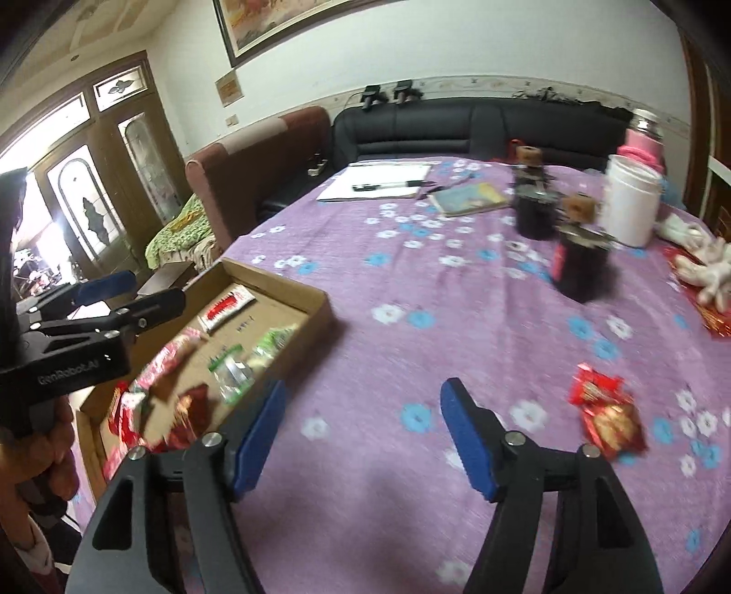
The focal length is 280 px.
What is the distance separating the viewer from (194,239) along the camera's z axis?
61.59 inches

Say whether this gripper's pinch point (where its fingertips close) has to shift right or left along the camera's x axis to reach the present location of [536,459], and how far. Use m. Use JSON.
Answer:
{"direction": "right", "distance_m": 0.049}

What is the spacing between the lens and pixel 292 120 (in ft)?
4.376

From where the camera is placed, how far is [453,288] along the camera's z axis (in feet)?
0.854

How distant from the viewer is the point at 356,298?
282 millimetres

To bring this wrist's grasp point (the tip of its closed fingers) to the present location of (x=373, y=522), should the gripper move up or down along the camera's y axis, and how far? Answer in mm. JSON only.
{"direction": "down", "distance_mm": 94}

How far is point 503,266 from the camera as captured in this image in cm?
26.4

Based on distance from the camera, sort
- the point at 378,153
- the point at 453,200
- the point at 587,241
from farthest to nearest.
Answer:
the point at 378,153
the point at 453,200
the point at 587,241

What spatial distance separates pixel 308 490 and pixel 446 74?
1.735 metres

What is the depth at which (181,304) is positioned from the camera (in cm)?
14.2

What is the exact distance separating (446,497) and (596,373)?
138mm

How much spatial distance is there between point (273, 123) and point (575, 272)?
1601 millimetres

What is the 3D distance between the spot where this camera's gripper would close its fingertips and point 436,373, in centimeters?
9.3

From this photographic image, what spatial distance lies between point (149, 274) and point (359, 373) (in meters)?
3.262

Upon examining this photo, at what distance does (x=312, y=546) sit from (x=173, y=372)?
0.773 ft

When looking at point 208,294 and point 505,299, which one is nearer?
point 505,299

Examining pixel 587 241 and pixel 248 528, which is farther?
pixel 587 241

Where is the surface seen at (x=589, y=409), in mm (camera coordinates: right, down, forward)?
(158, 71, 140)

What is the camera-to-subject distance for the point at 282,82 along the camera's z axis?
1.492 meters

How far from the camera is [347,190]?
1.647 ft

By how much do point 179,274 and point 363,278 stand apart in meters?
1.228

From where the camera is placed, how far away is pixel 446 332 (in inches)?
8.97

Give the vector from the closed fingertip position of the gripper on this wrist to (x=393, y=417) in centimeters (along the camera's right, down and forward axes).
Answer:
(1.9, 4.1, 5.7)

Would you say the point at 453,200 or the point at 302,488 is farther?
the point at 453,200

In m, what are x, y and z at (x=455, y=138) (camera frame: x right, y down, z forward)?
(0.440, -0.816, 1.124)

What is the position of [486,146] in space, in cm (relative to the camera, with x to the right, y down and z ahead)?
(56.2, -73.8, 104.8)

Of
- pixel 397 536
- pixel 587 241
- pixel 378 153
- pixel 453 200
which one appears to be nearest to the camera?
pixel 397 536
